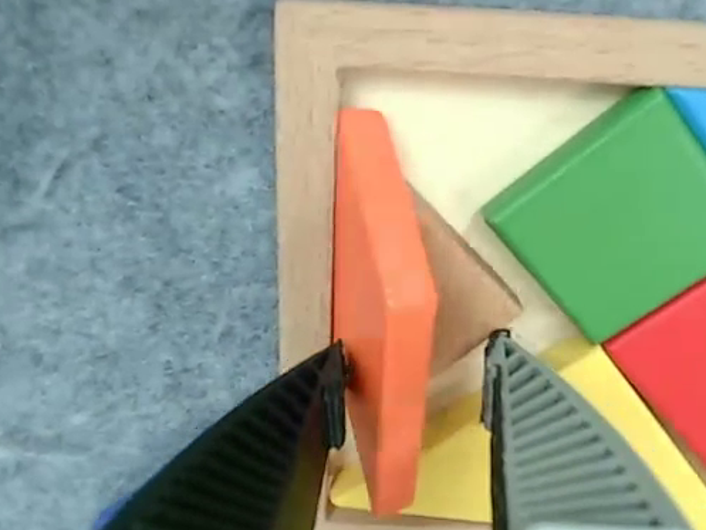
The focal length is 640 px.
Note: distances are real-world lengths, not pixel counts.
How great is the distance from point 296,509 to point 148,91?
76mm

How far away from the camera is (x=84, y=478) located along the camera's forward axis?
0.156 m

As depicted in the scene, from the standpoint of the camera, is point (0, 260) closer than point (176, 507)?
No

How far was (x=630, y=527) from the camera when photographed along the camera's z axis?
3.01 inches

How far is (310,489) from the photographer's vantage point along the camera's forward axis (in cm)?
10.9

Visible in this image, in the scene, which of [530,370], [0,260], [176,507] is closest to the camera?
[176,507]

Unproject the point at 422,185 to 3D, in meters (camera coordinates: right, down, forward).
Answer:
(0.013, -0.015, 0.118)

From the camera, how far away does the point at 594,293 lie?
0.117 meters

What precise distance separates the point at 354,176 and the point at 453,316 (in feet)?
0.119

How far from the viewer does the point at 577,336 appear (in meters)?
0.130

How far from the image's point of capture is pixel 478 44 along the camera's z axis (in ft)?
0.337

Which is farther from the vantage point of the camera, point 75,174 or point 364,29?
point 75,174

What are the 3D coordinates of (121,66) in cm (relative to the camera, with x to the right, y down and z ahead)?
(-4.0, -3.5, 11.4)

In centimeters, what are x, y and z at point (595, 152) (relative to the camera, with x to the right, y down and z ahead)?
(4.1, -1.9, 10.7)

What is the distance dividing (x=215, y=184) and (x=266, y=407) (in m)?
0.043

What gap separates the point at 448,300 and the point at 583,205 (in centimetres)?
3.0

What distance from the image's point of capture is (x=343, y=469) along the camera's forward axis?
0.489 feet

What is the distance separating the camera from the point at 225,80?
11.4 centimetres

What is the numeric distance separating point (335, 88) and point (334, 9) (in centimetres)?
1.2

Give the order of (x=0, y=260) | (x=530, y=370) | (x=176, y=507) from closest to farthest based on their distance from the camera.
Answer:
1. (x=176, y=507)
2. (x=530, y=370)
3. (x=0, y=260)

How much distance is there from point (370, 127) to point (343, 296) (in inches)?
1.20

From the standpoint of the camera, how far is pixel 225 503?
0.089 metres

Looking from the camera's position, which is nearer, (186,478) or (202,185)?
(186,478)
